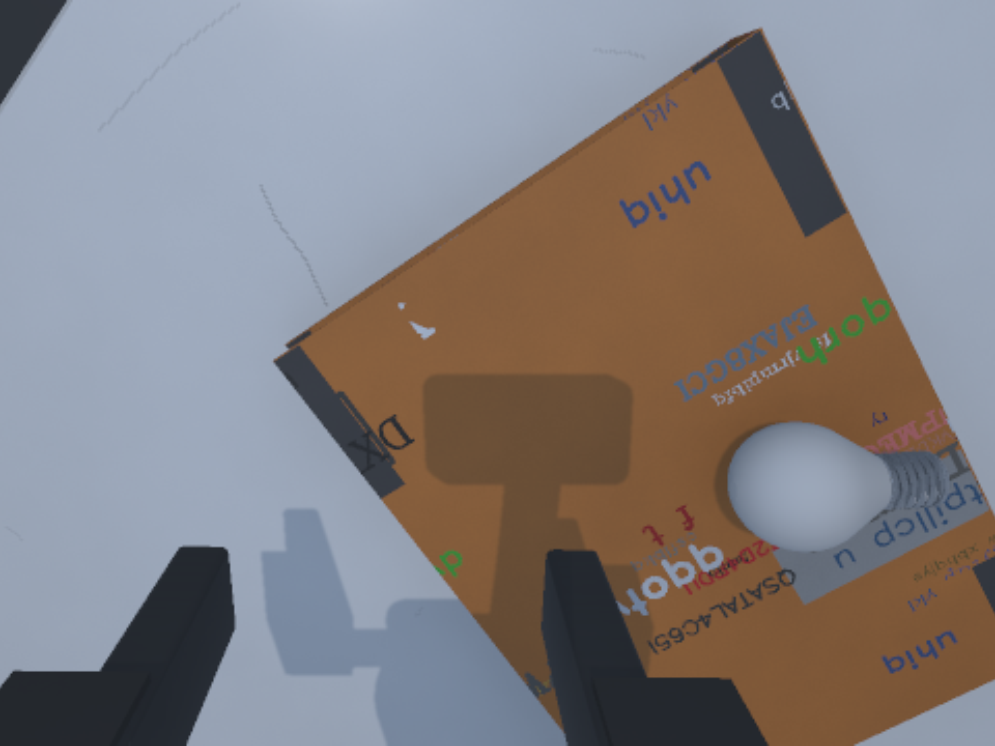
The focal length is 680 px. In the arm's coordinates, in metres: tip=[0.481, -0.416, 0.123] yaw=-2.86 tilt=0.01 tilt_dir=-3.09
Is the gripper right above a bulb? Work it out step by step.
Bulb: pixel (823, 485)
Going straight down, the gripper lands at: (397, 484)
Error right in the picture ≈ 0.096 m
Error up in the picture ≈ 0.016 m
Picture right, in the arm's axes = (cos(yaw), sin(yaw)) = (cos(-2.86), sin(-2.86)) = (-0.961, -0.278)
Picture up, in the arm's axes = (-sin(yaw), cos(yaw)) = (0.278, -0.961)
Move = error right × picture right + error up × picture up = 0.096 × (-0.961, -0.278) + 0.016 × (0.278, -0.961) = (-0.088, -0.042) m
Target = tip + move = (0.481, -0.416) + (-0.088, -0.042) = (0.393, -0.458) m
Length of the move = √((-0.088)² + (-0.042)²) = 0.098 m
Lined up (within 0.02 m)? 0.098 ≥ 0.02, so no
